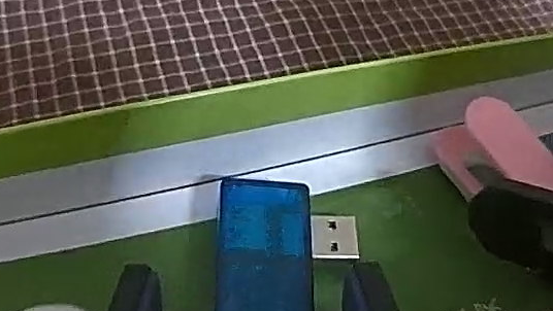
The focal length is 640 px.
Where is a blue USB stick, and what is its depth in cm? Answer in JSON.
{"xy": [265, 289], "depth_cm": 13.3}
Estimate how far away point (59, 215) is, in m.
0.154
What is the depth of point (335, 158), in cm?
17.2
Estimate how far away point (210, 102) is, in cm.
14.3
